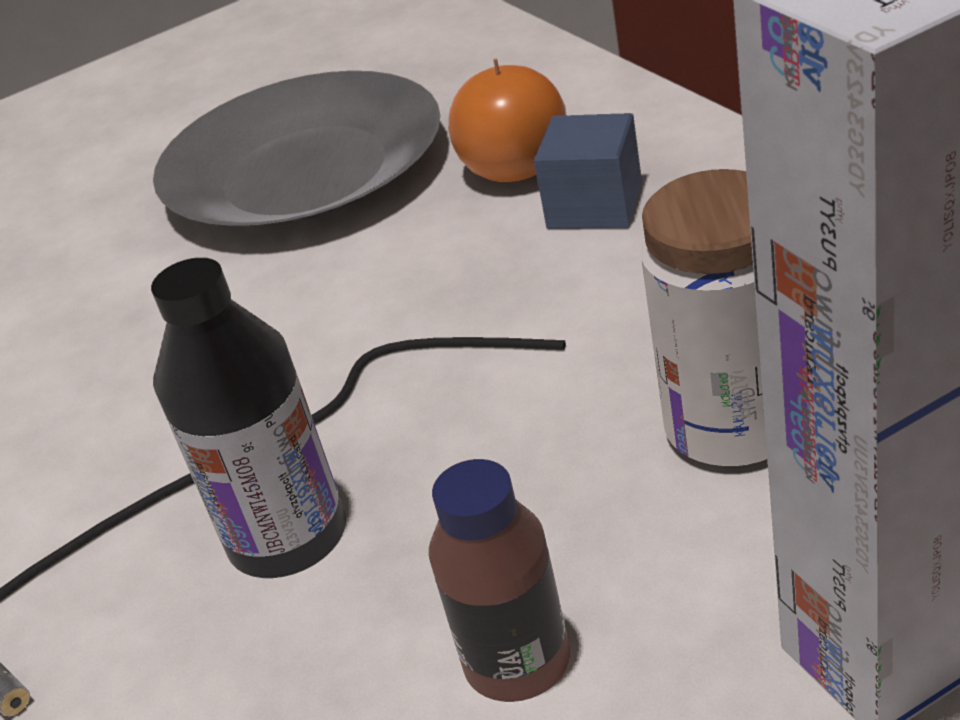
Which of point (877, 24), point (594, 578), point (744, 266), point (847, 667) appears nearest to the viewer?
point (877, 24)

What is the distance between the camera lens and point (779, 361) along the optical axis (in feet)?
1.443

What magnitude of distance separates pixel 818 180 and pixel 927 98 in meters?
0.039

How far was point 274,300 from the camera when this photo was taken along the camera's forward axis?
80.4cm

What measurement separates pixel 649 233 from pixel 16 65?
3.137 m

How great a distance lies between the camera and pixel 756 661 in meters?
0.540

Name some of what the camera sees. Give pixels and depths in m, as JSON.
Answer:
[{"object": "plate", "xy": [296, 148], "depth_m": 0.938}, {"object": "block", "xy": [589, 171], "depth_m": 0.774}]

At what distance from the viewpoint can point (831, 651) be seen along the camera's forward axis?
50.3cm

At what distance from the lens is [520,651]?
1.732 ft

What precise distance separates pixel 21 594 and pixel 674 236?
0.353 meters

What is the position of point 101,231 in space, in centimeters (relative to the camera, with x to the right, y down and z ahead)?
(-25.3, -8.6, 90.7)

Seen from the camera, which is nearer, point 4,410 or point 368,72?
point 4,410

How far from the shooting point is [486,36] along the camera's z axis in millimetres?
1030

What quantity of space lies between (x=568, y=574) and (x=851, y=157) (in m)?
0.286

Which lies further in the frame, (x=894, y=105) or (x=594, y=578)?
(x=594, y=578)

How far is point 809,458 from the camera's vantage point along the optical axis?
0.451 metres

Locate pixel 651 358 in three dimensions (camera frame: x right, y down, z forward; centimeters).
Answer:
(8.8, -0.1, 69.8)

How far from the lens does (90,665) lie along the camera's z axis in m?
0.604
